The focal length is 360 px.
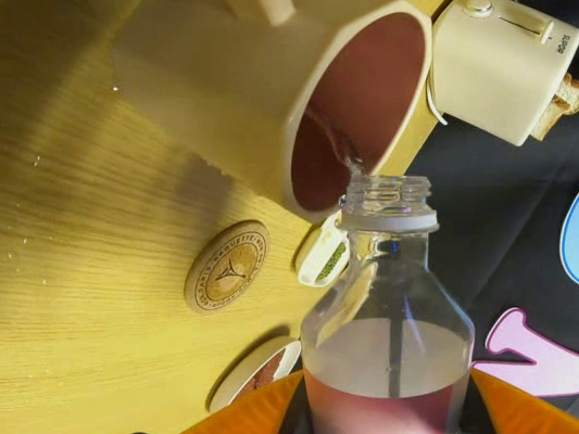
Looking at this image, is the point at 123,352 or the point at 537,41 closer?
the point at 123,352

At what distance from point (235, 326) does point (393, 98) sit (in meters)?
0.289

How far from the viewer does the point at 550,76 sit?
25.9 cm

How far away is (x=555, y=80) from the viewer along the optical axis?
26.0 centimetres

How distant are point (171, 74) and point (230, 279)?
222 mm

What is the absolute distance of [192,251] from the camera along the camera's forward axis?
0.251 meters

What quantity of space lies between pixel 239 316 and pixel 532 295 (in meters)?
0.543

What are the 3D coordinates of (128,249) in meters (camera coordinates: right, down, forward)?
(-0.100, 0.021, 0.202)

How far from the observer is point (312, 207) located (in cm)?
11.3

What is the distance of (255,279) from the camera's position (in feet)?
1.103

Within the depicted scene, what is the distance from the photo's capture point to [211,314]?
296 mm

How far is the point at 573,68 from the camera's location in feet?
1.783

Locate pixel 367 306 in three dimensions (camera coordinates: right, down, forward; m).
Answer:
(0.022, 0.031, 0.101)

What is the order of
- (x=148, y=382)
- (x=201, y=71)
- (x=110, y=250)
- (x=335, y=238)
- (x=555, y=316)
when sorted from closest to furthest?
(x=201, y=71)
(x=110, y=250)
(x=148, y=382)
(x=335, y=238)
(x=555, y=316)

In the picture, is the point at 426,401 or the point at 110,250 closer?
the point at 426,401

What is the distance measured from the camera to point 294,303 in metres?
0.445

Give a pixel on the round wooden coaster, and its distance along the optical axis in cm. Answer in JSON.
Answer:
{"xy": [226, 267], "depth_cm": 27.9}

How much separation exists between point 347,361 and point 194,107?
0.096 meters

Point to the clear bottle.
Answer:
(387, 362)
